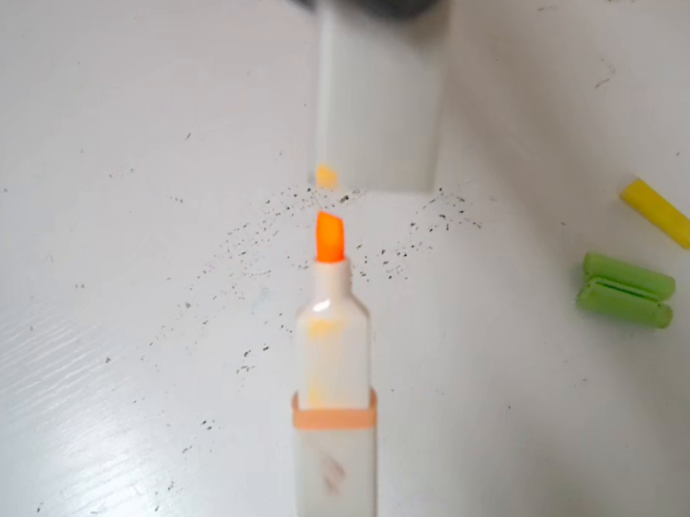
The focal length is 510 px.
depth order point (x=659, y=109) vs the pen at (x=335, y=355) - farther = point (x=659, y=109)
the pale cap at (x=377, y=106) camera depth (m) = 0.052
range offset point (x=676, y=110) behind point (x=201, y=283) (m) = 0.039
